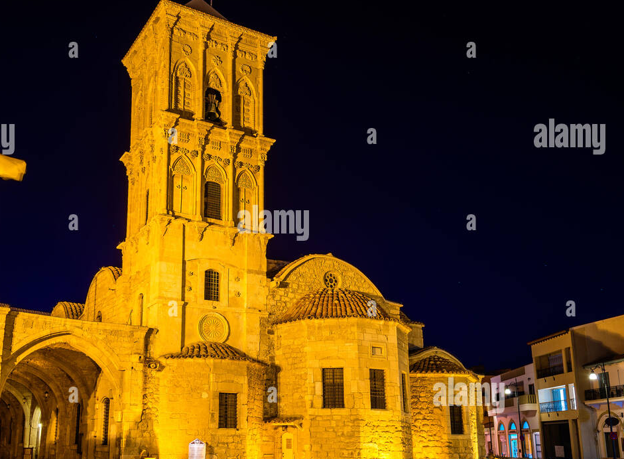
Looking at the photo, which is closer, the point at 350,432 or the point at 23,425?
the point at 350,432

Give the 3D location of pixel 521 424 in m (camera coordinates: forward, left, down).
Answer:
(54.97, -17.40, 16.21)

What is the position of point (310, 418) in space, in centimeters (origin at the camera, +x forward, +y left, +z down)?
(2519, 8, 733)

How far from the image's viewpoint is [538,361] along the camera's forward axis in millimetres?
51954

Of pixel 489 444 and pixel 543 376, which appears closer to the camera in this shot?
pixel 543 376

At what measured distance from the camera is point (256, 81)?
3297cm

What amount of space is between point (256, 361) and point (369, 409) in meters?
4.95

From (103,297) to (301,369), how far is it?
11618 mm

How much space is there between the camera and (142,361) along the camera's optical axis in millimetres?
24882

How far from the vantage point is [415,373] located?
1148 inches

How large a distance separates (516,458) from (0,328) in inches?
1396

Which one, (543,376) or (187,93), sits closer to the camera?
(187,93)

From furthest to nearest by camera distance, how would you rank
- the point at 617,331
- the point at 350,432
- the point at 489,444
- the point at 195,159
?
the point at 489,444, the point at 617,331, the point at 195,159, the point at 350,432

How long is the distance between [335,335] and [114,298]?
11435mm

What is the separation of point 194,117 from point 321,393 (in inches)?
537

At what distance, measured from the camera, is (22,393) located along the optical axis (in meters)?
37.7

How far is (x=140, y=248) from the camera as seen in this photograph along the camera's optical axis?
28.9 metres

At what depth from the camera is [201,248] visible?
93.0 ft

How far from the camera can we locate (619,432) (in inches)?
1695

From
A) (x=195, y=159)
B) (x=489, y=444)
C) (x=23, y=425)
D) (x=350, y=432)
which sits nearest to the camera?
(x=350, y=432)

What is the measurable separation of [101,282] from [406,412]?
16324 millimetres

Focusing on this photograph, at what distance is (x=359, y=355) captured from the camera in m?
25.7

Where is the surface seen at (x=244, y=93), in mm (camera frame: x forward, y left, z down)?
(32508, 3370, -6743)
